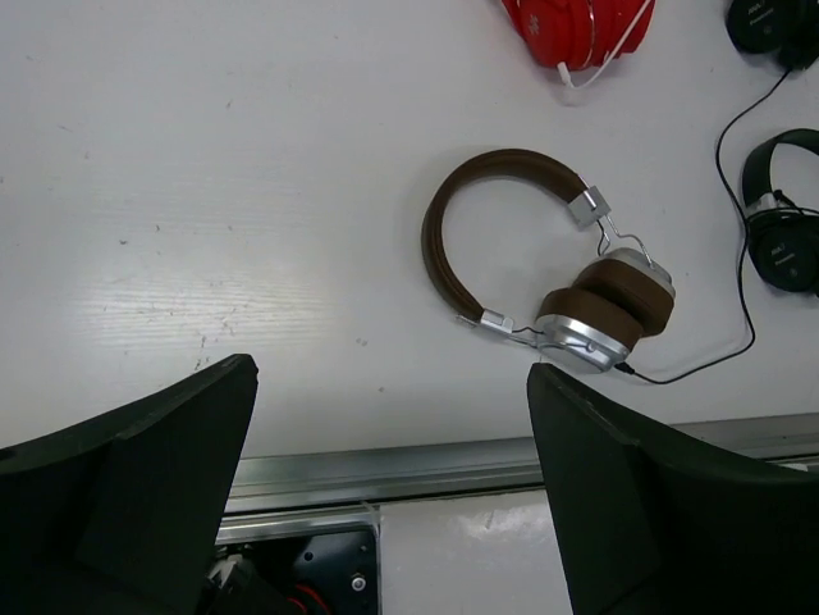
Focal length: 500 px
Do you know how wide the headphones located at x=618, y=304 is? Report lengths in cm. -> 19.4 centimeters.
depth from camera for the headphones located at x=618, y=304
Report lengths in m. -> 0.379 meters.
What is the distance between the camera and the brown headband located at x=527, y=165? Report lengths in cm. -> 41.6 centimeters.
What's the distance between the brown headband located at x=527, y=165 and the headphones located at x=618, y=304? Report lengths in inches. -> 5.3 inches.
